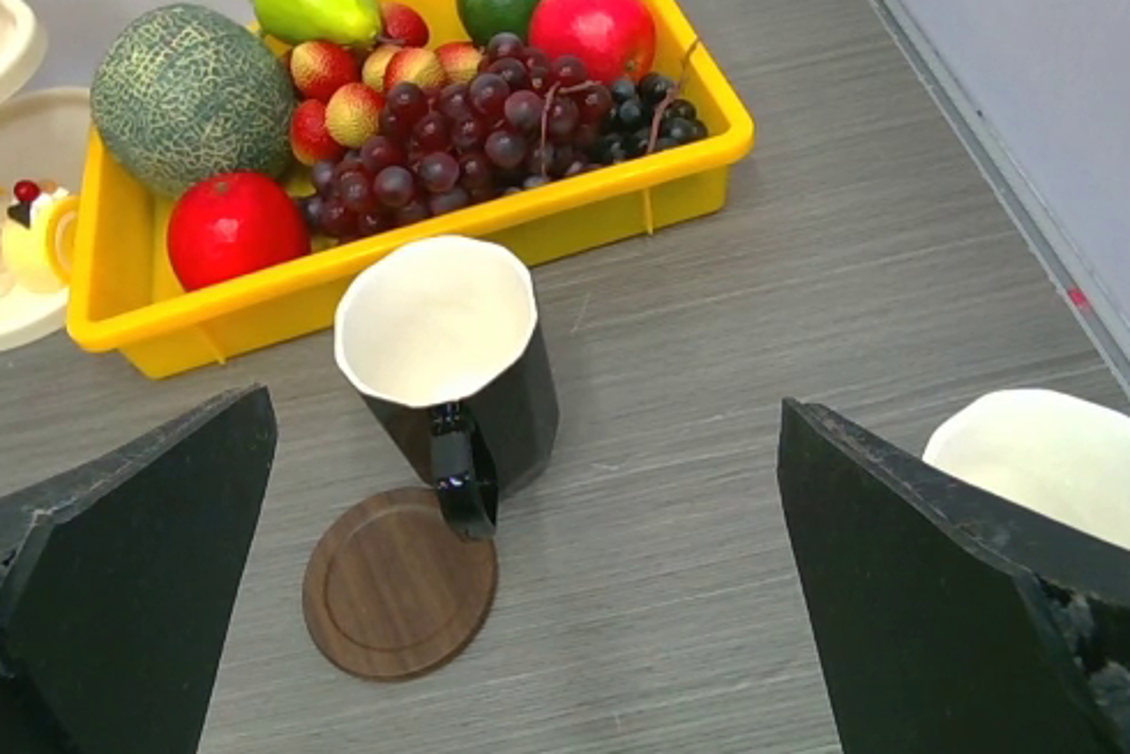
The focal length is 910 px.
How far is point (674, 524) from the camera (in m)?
0.407
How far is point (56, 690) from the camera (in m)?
0.085
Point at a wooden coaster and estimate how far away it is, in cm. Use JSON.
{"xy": [397, 593], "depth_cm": 40.1}
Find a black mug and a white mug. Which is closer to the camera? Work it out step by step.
Black mug: at (437, 335), depth ≈ 37.7 cm
White mug: at (1057, 455), depth ≈ 29.9 cm
Comparison: 29.9 < 37.7
Answer: white mug
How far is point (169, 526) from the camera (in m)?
0.111
